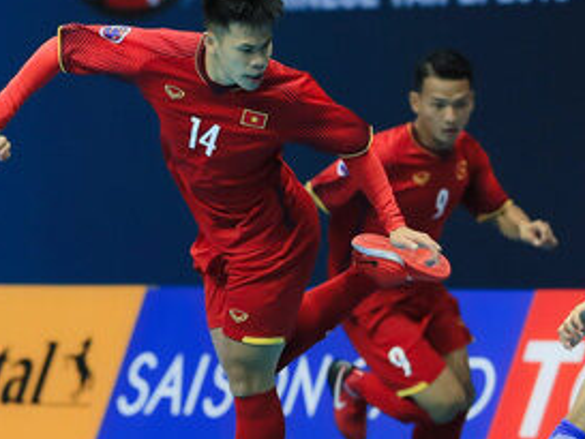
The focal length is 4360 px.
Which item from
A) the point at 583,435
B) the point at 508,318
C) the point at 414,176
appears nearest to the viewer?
the point at 583,435

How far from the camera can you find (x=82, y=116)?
1293 inches

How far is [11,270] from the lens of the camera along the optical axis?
3372 cm

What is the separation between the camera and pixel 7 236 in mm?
33751

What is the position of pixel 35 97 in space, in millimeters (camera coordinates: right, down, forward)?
(-1950, -926, 33064)

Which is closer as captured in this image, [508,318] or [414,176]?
[414,176]

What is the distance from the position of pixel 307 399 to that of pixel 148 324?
1468mm

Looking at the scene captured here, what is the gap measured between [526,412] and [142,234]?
9.36 metres

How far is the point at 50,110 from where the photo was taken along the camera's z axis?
33035 mm

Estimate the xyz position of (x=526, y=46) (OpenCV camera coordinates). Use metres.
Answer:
(1.58, -1.18, 29.60)

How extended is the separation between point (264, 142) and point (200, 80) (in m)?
0.36

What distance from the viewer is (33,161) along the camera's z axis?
33.3 metres

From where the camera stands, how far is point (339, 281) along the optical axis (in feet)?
63.2

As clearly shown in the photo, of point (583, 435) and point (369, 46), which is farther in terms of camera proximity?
point (369, 46)

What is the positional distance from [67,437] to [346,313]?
652cm

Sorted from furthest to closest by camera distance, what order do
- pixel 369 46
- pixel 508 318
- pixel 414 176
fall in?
pixel 369 46
pixel 508 318
pixel 414 176

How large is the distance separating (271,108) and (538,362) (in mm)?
7893

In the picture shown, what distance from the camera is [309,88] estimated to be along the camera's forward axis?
16.1m

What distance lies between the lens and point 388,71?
3050 cm

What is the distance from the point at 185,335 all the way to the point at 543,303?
8.15ft

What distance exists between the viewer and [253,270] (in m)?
16.4

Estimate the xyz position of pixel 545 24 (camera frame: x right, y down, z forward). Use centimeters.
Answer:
(171, -132, 2948)

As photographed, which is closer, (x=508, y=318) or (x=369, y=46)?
(x=508, y=318)
